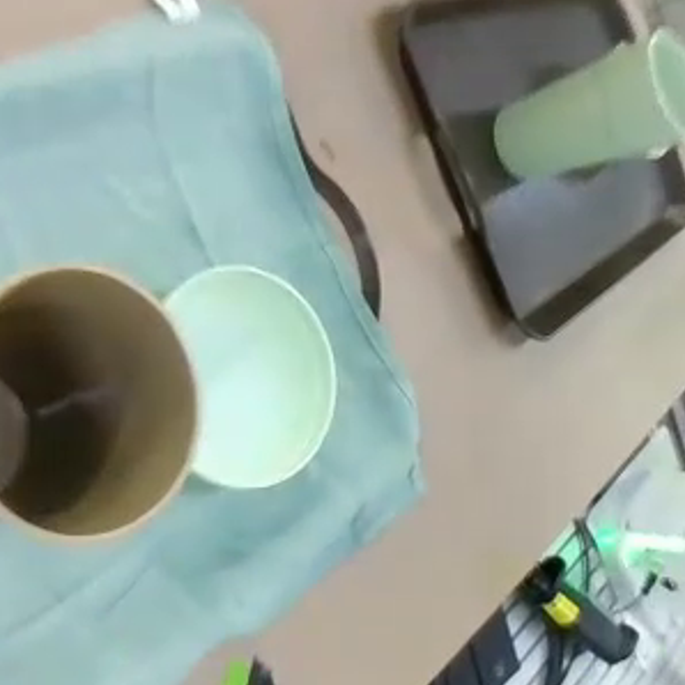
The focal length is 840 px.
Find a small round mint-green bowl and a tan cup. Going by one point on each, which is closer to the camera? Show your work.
Small round mint-green bowl: pixel (256, 343), depth ≈ 42.7 cm
Tan cup: pixel (58, 417), depth ≈ 35.9 cm
Comparison: 35.9 < 42.7
Answer: tan cup
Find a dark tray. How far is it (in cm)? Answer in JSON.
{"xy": [557, 240], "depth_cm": 72.5}
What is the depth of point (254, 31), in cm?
47.3
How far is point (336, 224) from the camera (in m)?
0.52
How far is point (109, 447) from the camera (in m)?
0.31
